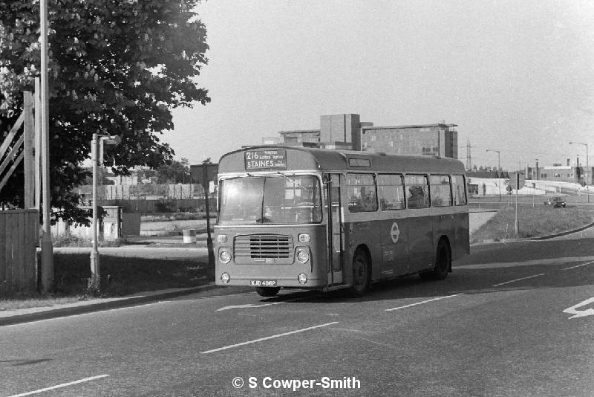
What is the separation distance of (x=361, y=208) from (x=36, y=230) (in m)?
7.32

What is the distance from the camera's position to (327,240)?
1628 centimetres

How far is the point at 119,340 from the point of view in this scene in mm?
12234

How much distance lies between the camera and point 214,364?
1007 centimetres

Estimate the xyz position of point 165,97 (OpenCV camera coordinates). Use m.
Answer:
(-3.54, -2.72, 22.00)

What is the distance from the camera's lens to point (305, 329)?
1298 centimetres

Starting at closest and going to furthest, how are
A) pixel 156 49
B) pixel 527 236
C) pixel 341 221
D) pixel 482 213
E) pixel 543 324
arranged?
1. pixel 543 324
2. pixel 341 221
3. pixel 156 49
4. pixel 527 236
5. pixel 482 213

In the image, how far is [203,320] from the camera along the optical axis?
14.4 m

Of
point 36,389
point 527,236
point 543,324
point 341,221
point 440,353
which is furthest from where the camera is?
point 527,236

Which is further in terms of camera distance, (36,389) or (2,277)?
(2,277)

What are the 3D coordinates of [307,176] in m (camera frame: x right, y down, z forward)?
(0.20, -0.44, 16.42)

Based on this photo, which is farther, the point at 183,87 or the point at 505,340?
the point at 183,87

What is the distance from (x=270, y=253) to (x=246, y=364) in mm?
6390

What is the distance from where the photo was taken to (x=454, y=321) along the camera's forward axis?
537 inches

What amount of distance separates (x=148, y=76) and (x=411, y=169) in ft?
23.6

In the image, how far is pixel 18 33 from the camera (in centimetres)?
1998

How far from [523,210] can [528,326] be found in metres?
66.8

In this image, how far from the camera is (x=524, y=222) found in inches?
2235

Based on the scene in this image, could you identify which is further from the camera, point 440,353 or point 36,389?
point 440,353

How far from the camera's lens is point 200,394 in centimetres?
841

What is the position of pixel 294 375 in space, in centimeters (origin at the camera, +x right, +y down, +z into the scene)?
(-3, 203, 936)

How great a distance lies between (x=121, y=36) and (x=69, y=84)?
2088 mm

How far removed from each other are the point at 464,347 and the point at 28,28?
1373cm
